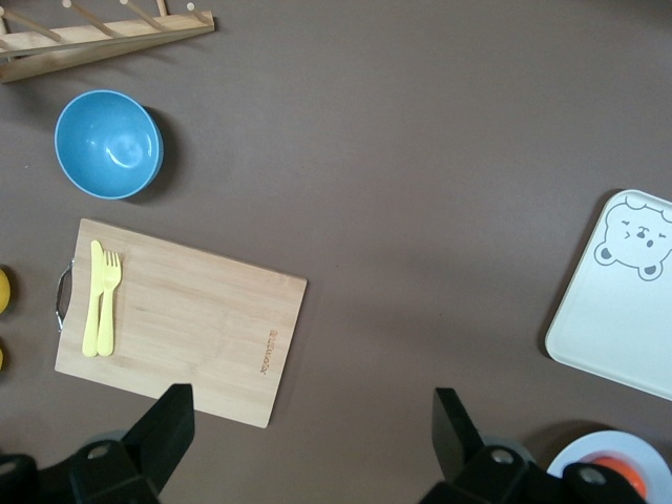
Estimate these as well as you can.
### Distance, the cutting board at (201, 331) to pixel (566, 184)? A rough figure will do.
Measured point to point, the cutting board at (201, 331) and pixel (566, 184) are 22 inches apart.

### Pixel (566, 306) is how far from the camera? A rough figure will do.
Measured from the camera, pixel (566, 306) is 23 inches away.

### Taking 10 inches as the threshold, is the cutting board at (201, 331) beyond it from the camera? True or false?
True.

### What's the z-distance of pixel (455, 181) from the camera? A rough figure will do.
In this image, the depth of pixel (455, 181) is roughly 22 inches.

### Estimate how far from the lens pixel (566, 184) is. A rough figure will do.
The camera is separated from pixel (566, 184) by 22 inches.

### dist pixel (455, 181) to pixel (615, 233)? A rough figure will do.
In the real scene, pixel (455, 181) and pixel (615, 233) are separated by 10 inches, point to point.

